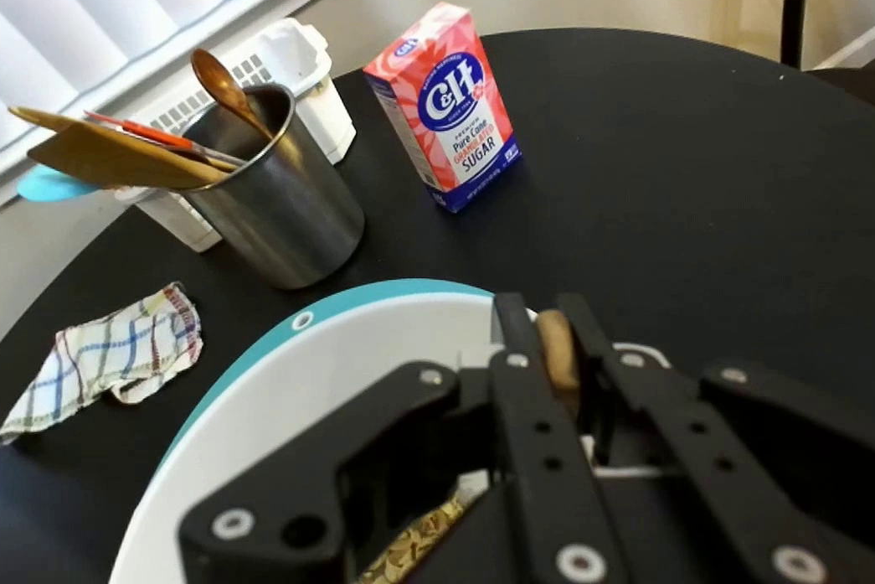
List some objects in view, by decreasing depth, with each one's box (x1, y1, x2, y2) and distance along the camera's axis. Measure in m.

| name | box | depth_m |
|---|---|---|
| wooden spoon | [191, 49, 273, 141] | 0.575 |
| metal utensil holder | [182, 84, 365, 289] | 0.567 |
| sugar box | [363, 3, 520, 213] | 0.528 |
| blue utensil | [18, 165, 99, 202] | 0.481 |
| wooden spatula | [8, 106, 238, 172] | 0.470 |
| wooden spatula | [28, 120, 227, 190] | 0.447 |

